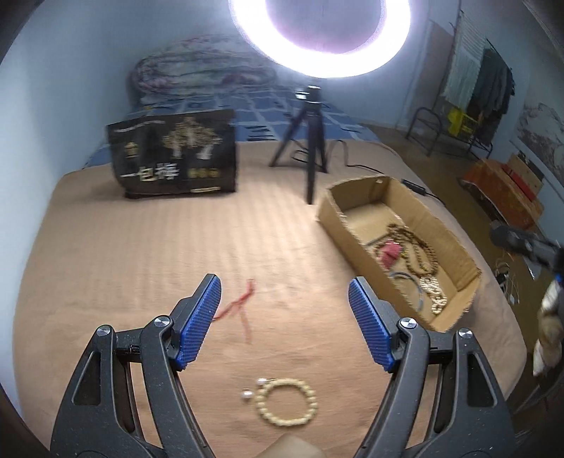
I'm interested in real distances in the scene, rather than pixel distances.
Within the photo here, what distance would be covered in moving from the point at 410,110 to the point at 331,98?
36.75 inches

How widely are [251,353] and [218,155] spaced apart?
0.287 metres

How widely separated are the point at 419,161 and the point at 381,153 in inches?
45.80

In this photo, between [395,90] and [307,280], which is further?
[395,90]

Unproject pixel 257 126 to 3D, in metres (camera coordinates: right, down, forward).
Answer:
(-0.081, -0.300, 0.630)

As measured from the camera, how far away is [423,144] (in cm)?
165.2

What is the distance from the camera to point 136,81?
660mm

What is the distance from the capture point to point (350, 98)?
157.7 centimetres

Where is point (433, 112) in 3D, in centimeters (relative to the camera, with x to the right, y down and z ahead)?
(126.0, -92.1, 132.7)

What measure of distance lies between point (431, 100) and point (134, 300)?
2.677m

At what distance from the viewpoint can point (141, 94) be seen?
731 millimetres

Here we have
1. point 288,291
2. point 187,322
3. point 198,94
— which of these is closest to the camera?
point 187,322

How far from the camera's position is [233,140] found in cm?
31.9

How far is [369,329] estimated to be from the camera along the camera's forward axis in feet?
0.262

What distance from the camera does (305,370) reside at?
7.61 inches

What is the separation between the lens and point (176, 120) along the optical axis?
0.909ft

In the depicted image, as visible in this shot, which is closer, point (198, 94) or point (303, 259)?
point (303, 259)

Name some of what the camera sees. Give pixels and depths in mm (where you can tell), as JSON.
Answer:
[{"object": "bed", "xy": [141, 264], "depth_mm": 254}, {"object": "watch", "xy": [389, 252], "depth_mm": 245}, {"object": "bracelet", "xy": [287, 401]}, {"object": "box", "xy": [356, 229]}]
